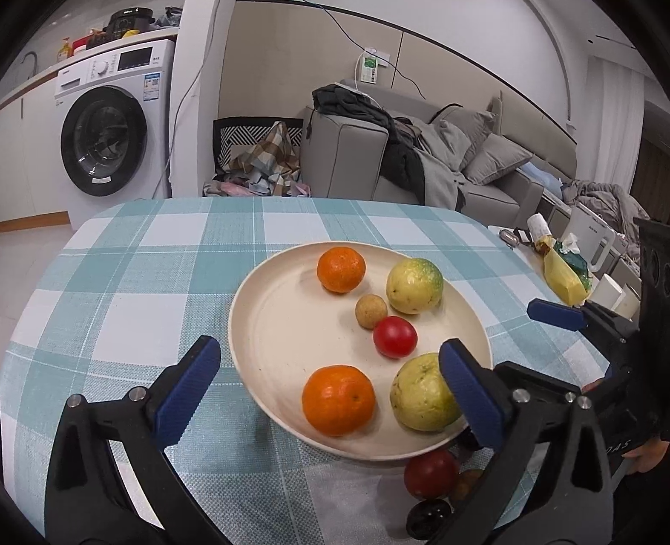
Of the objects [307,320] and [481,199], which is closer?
[307,320]

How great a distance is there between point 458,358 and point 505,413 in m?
0.035

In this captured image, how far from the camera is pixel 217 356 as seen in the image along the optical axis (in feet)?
0.347

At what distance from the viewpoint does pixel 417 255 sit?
0.314 meters

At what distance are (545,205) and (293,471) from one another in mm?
1834

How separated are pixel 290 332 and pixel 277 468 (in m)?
0.098

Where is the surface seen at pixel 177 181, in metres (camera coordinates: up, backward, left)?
(0.380, -0.914, 0.665)

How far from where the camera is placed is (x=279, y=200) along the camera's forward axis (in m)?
0.366

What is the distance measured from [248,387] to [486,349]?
170 mm

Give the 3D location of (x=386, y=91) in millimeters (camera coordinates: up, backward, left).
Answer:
(1067, -1257, -316)

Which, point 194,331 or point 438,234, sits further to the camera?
point 438,234

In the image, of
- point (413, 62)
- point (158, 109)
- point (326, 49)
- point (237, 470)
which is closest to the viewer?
point (237, 470)

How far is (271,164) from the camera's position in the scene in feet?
4.230

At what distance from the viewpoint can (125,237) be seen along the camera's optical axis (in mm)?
234

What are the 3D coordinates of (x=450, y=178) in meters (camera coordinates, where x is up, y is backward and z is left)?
(0.383, -0.963, -0.480)

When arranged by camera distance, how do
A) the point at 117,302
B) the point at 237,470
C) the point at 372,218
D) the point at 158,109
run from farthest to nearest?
1. the point at 158,109
2. the point at 372,218
3. the point at 117,302
4. the point at 237,470

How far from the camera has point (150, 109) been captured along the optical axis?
650mm

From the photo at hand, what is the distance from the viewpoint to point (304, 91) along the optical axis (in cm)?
121.9

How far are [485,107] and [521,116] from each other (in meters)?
0.389

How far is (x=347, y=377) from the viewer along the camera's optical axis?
12.8 cm

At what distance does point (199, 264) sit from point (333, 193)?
0.751 meters

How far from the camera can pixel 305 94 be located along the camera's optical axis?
1234 mm

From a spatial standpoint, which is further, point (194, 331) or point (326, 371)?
point (194, 331)
